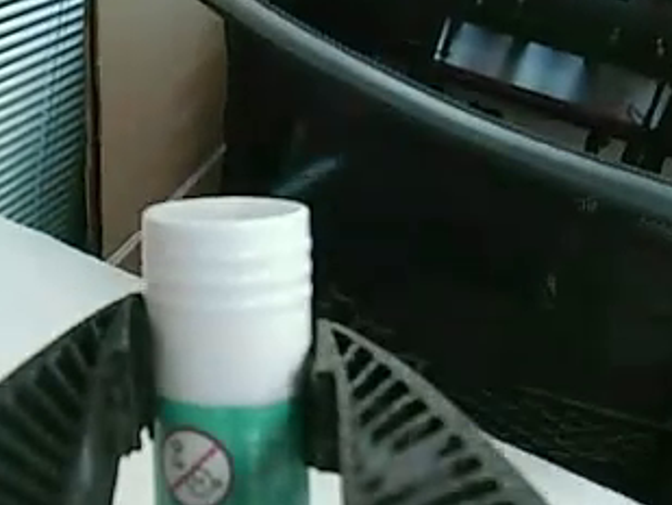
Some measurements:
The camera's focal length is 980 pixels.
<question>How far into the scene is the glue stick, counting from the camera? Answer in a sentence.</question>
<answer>Its depth is about 13.0 cm.</answer>
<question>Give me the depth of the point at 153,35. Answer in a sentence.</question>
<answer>It's about 136.1 cm away.</answer>
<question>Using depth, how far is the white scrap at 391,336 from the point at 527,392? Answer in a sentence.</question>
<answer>I can't answer that: there isn't a white scrap in the photo.</answer>
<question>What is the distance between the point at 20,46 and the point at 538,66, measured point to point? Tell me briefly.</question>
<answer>72.2 cm</answer>
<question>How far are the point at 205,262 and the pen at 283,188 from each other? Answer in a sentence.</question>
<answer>I don't see the pen anywhere in the frame.</answer>
